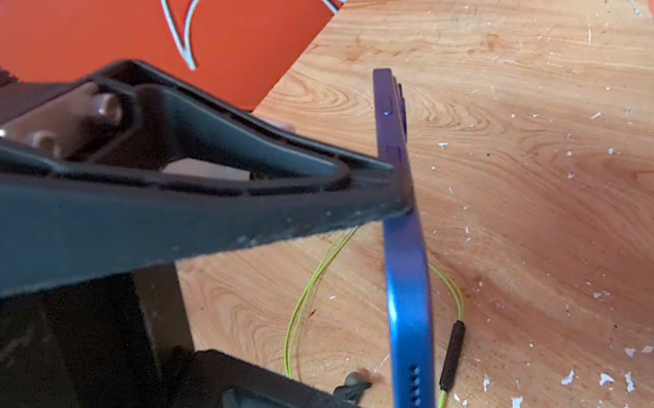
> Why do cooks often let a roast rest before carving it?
So it keeps more juice.
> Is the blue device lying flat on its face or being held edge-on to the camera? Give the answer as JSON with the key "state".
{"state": "held edge-on to the camera"}
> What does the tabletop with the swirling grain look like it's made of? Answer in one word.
Wood
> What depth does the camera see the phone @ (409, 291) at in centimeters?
The depth is 9.6 cm.
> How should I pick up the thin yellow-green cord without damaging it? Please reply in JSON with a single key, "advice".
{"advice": "Lift it gently, without pulling hard, bending it sharply or letting it snag."}
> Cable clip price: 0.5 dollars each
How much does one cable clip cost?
One cable clip costs 0.5 dollars.
